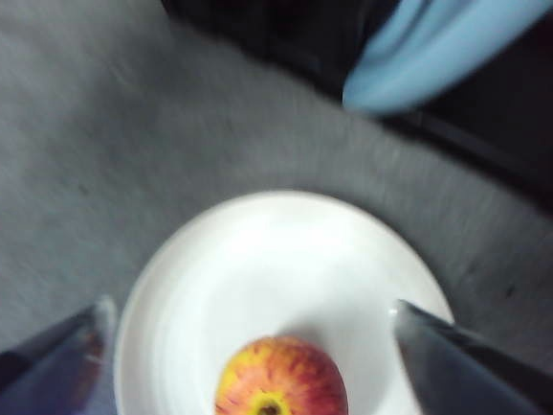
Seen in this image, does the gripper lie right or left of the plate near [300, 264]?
left

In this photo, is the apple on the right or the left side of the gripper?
right

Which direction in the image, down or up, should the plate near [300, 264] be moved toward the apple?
down

